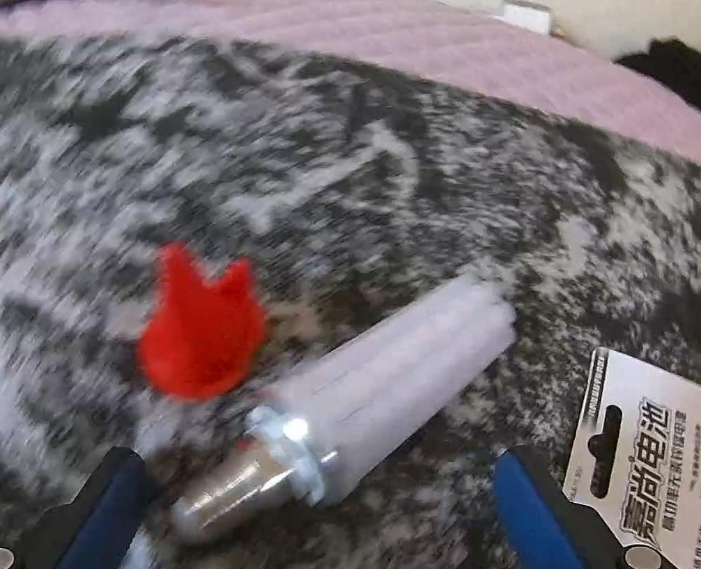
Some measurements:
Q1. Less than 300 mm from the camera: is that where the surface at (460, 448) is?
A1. Yes.

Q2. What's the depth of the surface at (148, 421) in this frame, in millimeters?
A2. 112 mm.

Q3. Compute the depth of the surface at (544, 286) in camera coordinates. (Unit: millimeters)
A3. 180 mm.

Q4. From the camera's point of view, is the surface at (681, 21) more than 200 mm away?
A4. Yes.

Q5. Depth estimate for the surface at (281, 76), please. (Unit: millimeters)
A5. 233 mm.

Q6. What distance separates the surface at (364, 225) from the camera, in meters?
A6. 0.177 m.

